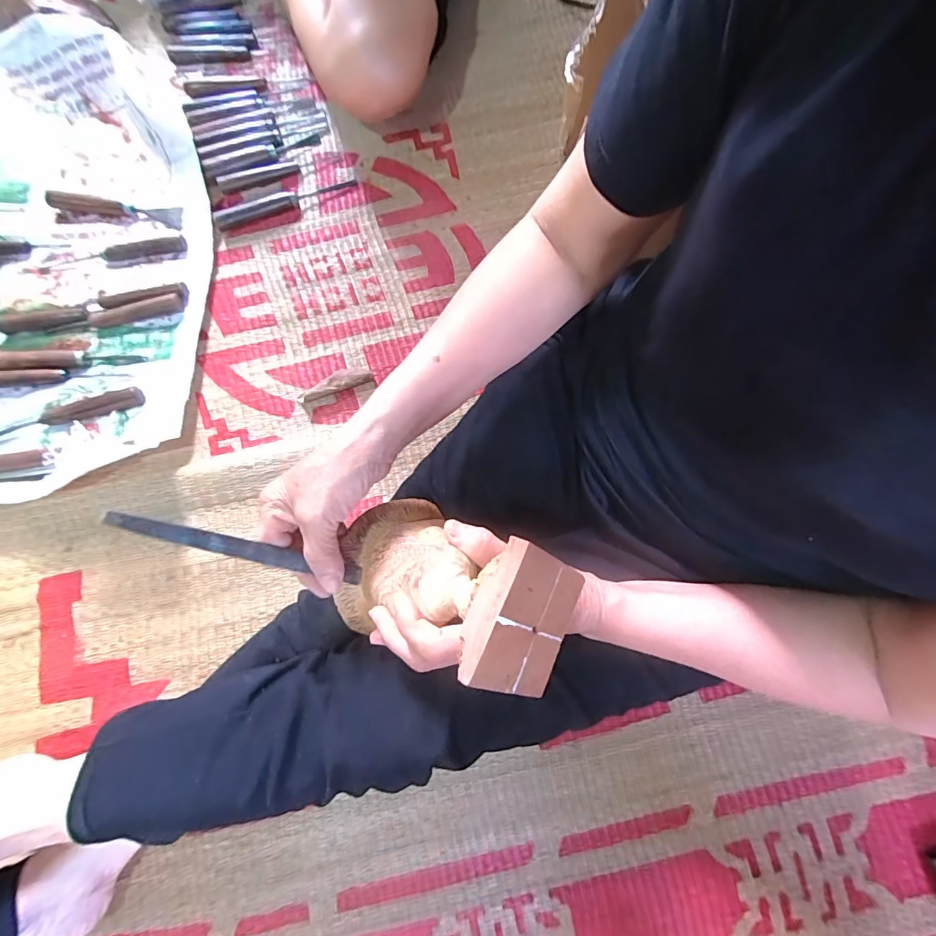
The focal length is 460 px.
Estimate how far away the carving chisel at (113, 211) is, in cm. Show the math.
Opposite edges: (45, 200), (182, 219)
True span ≈ 18.0 cm
Span in pixels = sqrt((182 - 45)^2 + (219 - 200)^2) = 138 px
Distance from the camera = focal length * true span / span in pixels = 460 * 18.0 / 138 = 60.0 cm
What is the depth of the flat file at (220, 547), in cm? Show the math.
Opposite edges: (103, 520), (360, 575)
True span ≈ 18.0 cm
Span in pixels = sqrt((360 - 103)^2 + (575 - 520)^2) = 263 px
Distance from the camera = focal length * true span / span in pixels = 460 * 18.0 / 263 = 31.5 cm
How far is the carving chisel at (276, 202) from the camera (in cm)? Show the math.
Opposite edges: (215, 223), (356, 180)
True span ≈ 19.4 cm
Span in pixels = sqrt((356 - 215)^2 + (223 - 180)^2) = 147 px
Distance from the camera = focal length * true span / span in pixels = 460 * 19.4 / 147 = 60.7 cm
